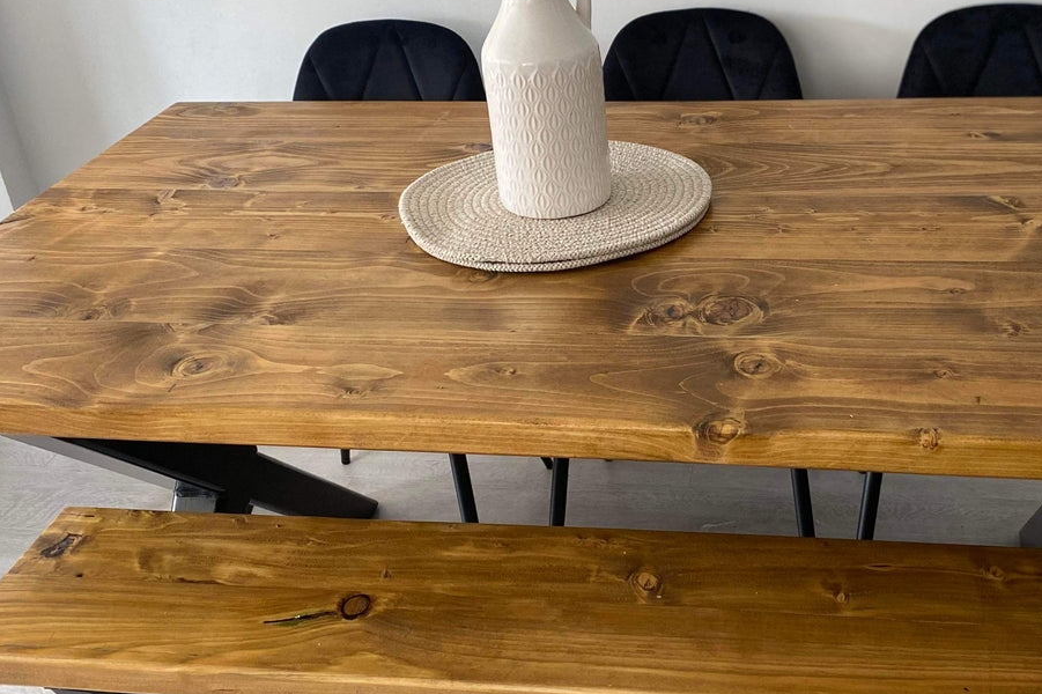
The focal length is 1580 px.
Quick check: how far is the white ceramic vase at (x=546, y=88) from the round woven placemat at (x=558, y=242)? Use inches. approx 6.6 in
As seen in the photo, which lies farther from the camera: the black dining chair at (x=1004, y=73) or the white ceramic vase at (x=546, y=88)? The black dining chair lies farther out.
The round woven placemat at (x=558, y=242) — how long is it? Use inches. It's about 13.7 in long.
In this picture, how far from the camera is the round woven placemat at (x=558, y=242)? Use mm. The depth is 1747 mm.
